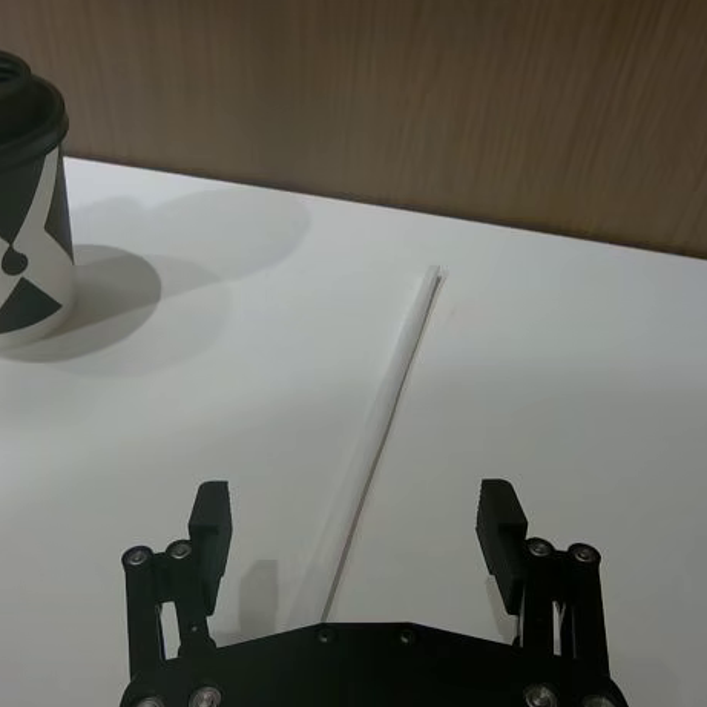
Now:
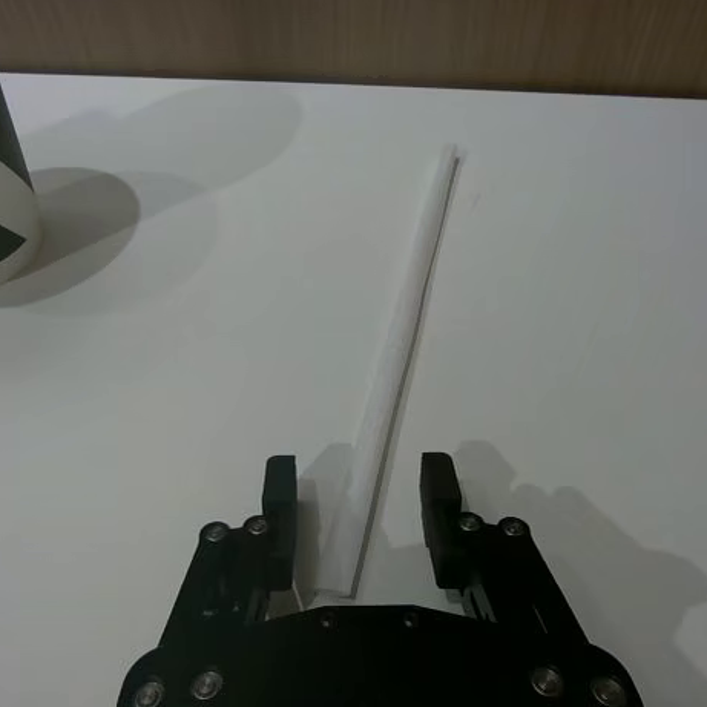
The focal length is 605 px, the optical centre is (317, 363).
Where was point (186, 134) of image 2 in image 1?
[208, 228]
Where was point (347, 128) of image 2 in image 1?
[348, 239]
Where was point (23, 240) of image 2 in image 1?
[60, 306]
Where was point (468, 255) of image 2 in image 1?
[441, 360]
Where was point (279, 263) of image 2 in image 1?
[279, 349]
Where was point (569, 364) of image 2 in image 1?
[518, 462]
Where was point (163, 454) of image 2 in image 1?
[162, 504]
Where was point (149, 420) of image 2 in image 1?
[152, 474]
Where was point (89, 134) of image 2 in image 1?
[124, 219]
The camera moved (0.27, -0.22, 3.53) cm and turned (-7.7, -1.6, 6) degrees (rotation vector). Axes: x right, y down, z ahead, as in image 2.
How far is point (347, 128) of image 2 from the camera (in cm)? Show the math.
Same point in image 1: (348, 239)
Lens distortion: small
Corrected for the turn = (348, 239) rotated by (7.7, 1.6, -6) degrees = (348, 148)
Parallax in y = 148 - 128 = 20 px
Pixels from centre = 148 - 363 = -215 px
Depth = (focal length * move down - pixels from centre * move ahead) / parallax = (605 * (-0.22) - (-215) * 3.53) / 20 = (-133.1 - (-758.95)) / 20 = 625.85 / 20 = 31.3 cm
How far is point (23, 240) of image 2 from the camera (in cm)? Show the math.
Same point in image 1: (60, 306)
Lens distortion: small
Corrected for the turn = (60, 306) rotated by (7.7, 1.6, -6) degrees = (66, 251)
Parallax in x = 66 - 23 = 43 px
Pixels from centre = 66 - 317 = -251 px
Depth = (focal length * move right - pixels from centre * move ahead) / parallax = (605 * 0.27 - (-251) * 3.53) / 43 = (163.35 - (-886.03)) / 43 = 1049.38 / 43 = 24.4 cm
